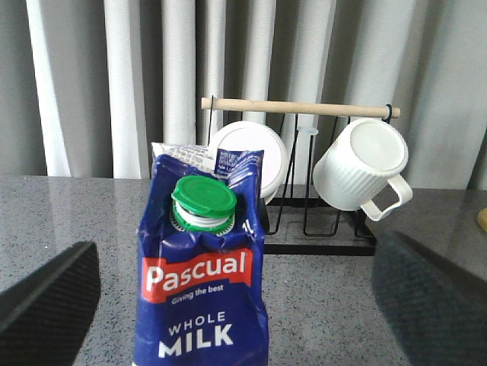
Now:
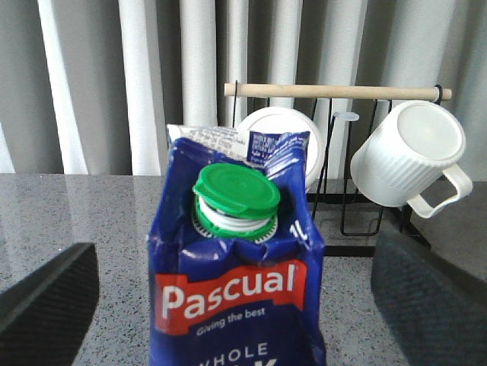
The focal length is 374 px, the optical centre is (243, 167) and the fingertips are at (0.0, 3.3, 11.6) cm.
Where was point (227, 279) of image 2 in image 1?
[195, 262]
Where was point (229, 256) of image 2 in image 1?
[197, 245]
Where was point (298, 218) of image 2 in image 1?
[248, 218]
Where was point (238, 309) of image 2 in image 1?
[203, 286]
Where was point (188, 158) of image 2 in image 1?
[168, 171]
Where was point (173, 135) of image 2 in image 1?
[156, 152]
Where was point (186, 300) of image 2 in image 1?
[164, 277]
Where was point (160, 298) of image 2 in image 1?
[146, 275]
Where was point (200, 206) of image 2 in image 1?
[176, 208]
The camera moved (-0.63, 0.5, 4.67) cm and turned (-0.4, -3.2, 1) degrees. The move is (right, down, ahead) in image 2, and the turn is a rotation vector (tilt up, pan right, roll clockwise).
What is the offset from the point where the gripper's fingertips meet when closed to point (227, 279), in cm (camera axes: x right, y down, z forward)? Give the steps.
Same point in image 1: (195, 262)
Lens distortion: small
Corrected for the turn = (195, 262) rotated by (0.4, 3.2, -1) degrees = (218, 259)
Shift in y = 259 - 279 = -20 px
Pixels from centre = 259 - 167 = 92 px
Depth = (focal length · move down - pixels from centre · move ahead) / shift = (374 · 0.5 - 92 · 4.67) / (-20) = (187 - 429.64) / (-20) = -242.64 / (-20) = 12.1 cm
Right of the camera = (x - centre x) · depth / focal length = (227 - 243) · 12.1 / 374 = -0.5 cm
Down from the camera = (y - centre y) · depth / focal length = (279 - 167) · 12.1 / 374 = 3.6 cm
Offset = (right, down, depth) - fingertips = (-0.5, 3.6, 12.1) - (0.0, 3.3, 11.6) = (-0.5, 0.3, 0.5) cm
Between the fingers? yes
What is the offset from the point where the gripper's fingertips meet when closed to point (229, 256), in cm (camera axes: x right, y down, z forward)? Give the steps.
Same point in image 1: (197, 245)
Lens distortion: small
Corrected for the turn = (197, 245) rotated by (0.4, 3.2, -1) degrees = (219, 242)
Shift in y = 242 - 256 = -14 px
Pixels from centre = 242 - 167 = 75 px
Depth = (focal length · move down - pixels from centre · move ahead) / shift = (374 · 0.5 - 75 · 4.67) / (-14) = (187 - 350.25) / (-14) = -163.25 / (-14) = 11.7 cm
Right of the camera = (x - centre x) · depth / focal length = (229 - 243) · 11.7 / 374 = -0.4 cm
Down from the camera = (y - centre y) · depth / focal length = (256 - 167) · 11.7 / 374 = 2.8 cm
Offset = (right, down, depth) - fingertips = (-0.4, 2.8, 11.7) - (0.0, 3.3, 11.6) = (-0.4, -0.5, 0.1) cm
Between the fingers? yes
